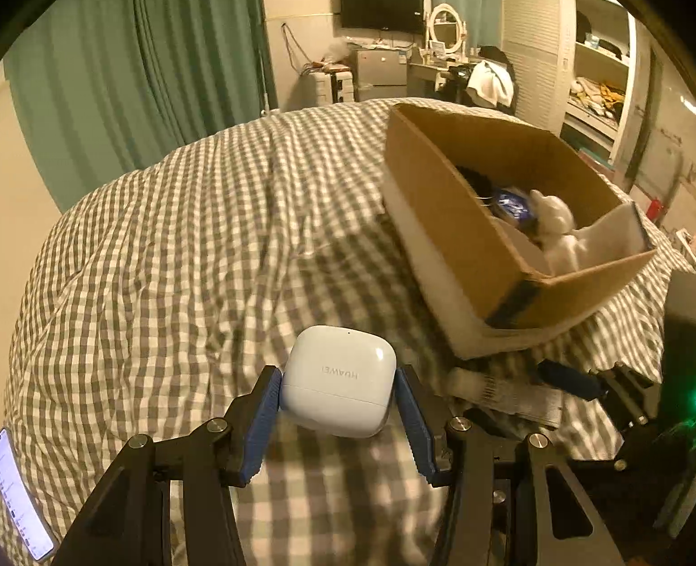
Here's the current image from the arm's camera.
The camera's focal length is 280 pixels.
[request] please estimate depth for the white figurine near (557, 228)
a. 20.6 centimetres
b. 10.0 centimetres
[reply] a
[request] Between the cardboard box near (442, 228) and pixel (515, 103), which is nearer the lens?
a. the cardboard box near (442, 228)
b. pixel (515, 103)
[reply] a
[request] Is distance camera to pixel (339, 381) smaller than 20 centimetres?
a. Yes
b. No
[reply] a
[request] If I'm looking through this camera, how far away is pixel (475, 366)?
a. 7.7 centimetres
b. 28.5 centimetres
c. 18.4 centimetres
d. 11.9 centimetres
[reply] c
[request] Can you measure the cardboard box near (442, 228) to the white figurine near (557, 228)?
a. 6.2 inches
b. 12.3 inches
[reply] a
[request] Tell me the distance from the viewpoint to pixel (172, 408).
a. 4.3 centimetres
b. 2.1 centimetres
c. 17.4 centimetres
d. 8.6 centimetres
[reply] c
